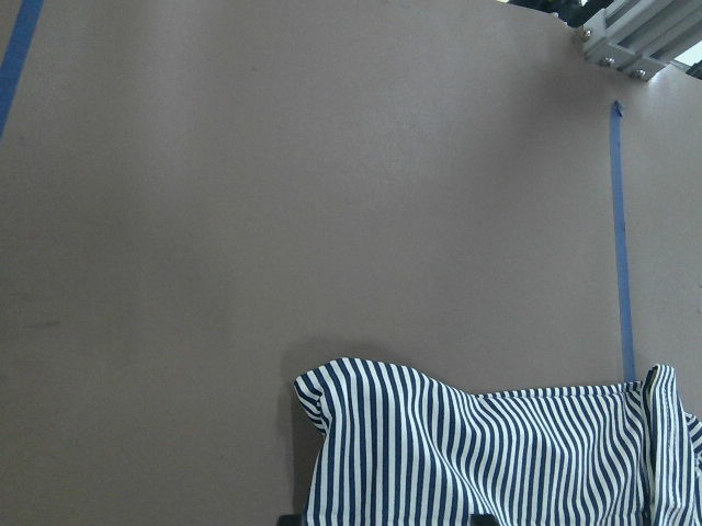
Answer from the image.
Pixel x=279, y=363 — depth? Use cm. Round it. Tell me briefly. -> Approximately 27 centimeters.
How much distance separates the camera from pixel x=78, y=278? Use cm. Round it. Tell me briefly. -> Approximately 25 centimeters.
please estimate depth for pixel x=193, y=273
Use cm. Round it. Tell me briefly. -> Maybe 27 centimeters.
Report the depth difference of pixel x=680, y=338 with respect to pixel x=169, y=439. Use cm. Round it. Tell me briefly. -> Around 12 centimeters, I think.
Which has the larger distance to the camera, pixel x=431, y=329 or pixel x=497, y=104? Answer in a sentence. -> Pixel x=497, y=104, it's more distant.
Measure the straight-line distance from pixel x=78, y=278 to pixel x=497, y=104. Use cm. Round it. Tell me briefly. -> Looks like 29 centimeters.
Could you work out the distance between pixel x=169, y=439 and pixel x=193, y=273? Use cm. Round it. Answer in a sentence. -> It comes to 8 centimeters.
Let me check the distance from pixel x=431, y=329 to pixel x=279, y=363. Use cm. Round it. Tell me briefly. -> Roughly 9 centimeters in a straight line.
